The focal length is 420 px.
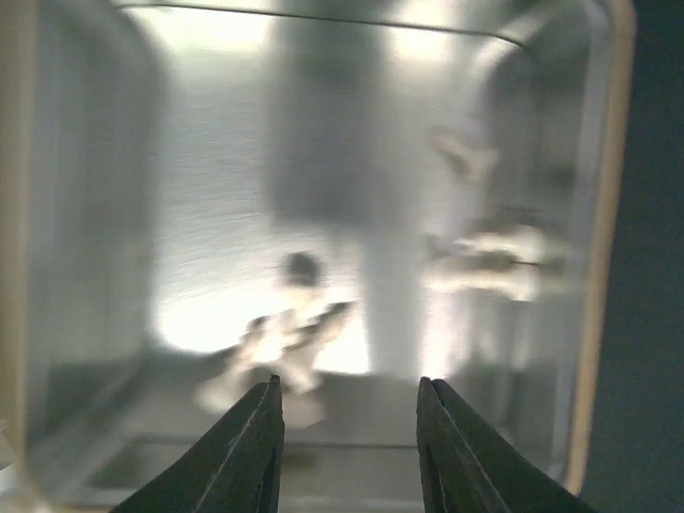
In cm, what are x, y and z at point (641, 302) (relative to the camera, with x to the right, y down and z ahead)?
(14.0, 2.1, 19.0)

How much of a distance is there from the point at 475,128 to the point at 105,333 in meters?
0.179

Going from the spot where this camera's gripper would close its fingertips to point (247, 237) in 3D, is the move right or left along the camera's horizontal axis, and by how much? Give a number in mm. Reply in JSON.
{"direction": "left", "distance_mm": 41}

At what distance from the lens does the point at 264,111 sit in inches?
6.85

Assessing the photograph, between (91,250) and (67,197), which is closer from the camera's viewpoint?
(67,197)

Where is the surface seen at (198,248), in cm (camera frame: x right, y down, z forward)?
(-5.9, -0.4, 17.6)

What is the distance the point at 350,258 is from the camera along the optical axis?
7.08 inches

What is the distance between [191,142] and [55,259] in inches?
2.70

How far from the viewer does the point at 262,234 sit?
0.581 ft

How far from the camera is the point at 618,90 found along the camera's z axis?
13.3 cm

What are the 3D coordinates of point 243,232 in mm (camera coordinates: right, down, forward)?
(-40, -11, 176)

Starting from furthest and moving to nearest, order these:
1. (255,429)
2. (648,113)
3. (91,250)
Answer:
(648,113)
(91,250)
(255,429)

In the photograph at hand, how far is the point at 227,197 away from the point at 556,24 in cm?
14.2

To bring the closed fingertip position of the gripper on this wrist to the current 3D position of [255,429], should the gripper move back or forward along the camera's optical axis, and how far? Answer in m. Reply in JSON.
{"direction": "back", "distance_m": 0.025}

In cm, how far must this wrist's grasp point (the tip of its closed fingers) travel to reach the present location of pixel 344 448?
10.8

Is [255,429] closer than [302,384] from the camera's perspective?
Yes

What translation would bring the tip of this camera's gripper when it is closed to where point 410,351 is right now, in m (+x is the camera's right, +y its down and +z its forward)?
(0.029, 0.008, 0.088)

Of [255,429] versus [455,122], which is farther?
[455,122]

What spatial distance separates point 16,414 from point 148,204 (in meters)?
0.086

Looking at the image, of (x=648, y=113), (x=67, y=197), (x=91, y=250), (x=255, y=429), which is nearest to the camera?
(x=255, y=429)

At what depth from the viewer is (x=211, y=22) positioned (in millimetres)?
170

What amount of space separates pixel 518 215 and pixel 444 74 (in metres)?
0.068

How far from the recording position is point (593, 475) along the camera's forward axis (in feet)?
0.648

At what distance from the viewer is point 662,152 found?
7.29 inches

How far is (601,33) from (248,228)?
5.69 inches

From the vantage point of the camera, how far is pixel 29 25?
0.120 m

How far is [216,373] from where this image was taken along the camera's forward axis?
7.19 inches
